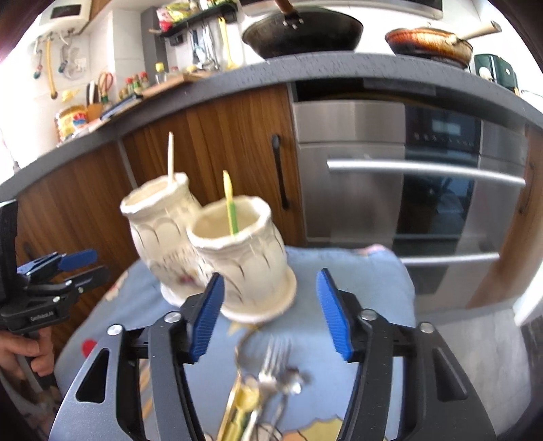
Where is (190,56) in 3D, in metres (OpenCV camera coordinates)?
(-0.403, -0.833, 0.728)

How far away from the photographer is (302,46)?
15.08 inches

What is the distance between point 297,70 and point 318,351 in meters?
0.377

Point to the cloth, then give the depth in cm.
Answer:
(356, 271), 25.1 cm

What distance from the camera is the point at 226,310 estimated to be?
0.696ft

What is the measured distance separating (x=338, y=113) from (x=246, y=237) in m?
0.283

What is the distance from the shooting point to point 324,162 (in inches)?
14.40

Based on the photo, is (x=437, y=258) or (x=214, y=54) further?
(x=214, y=54)

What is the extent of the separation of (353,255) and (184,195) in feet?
0.766

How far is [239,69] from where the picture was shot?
0.911ft

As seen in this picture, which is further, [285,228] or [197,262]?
[285,228]

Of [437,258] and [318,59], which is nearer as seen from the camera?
[318,59]

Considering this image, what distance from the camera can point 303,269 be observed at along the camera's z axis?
27.0 centimetres

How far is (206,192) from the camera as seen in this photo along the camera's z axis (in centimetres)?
47.1

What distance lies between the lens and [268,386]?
0.495 feet

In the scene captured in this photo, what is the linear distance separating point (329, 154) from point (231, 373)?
36.3 centimetres

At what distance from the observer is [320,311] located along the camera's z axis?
0.216m

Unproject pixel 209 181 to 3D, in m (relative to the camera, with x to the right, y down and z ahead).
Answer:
(-0.141, -0.097, 0.451)
